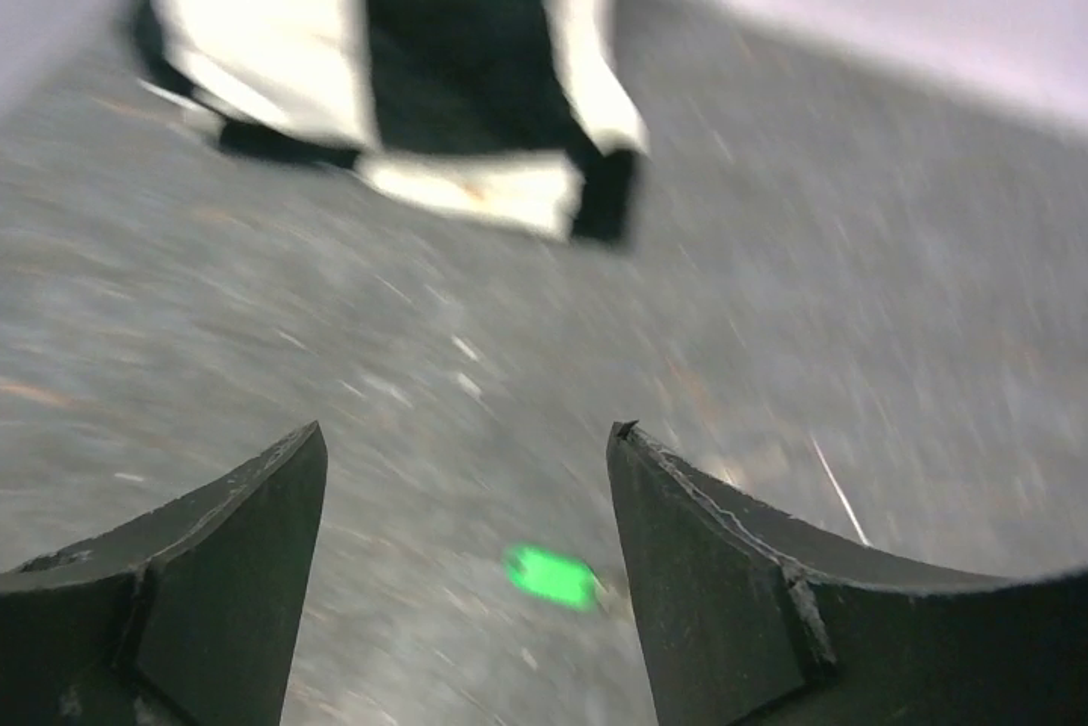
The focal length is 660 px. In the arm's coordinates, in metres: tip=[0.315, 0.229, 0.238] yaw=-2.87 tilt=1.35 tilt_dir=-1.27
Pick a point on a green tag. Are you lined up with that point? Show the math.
Green tag: at (558, 578)
Spot straight below the gripper: (520, 581)
Gap right in the image ≈ 0.020 m
Gap up in the image ≈ 0.001 m
Image right, in the arm's axes = (cos(yaw), sin(yaw)) = (cos(-2.87), sin(-2.87)) = (-0.963, -0.268)
Image up, in the arm's axes = (-sin(yaw), cos(yaw)) = (0.268, -0.963)
Move = gap right × image right + gap up × image up = 0.020 × (-0.963, -0.268) + 0.001 × (0.268, -0.963) = (-0.019, -0.006) m
Target = tip + move = (0.315, 0.229) + (-0.019, -0.006) = (0.296, 0.223) m
Length of the move = √((-0.019)² + (-0.006)²) = 0.01992 m
Lined up (within 0.02 m)? 0.01992 < 0.02, so yes
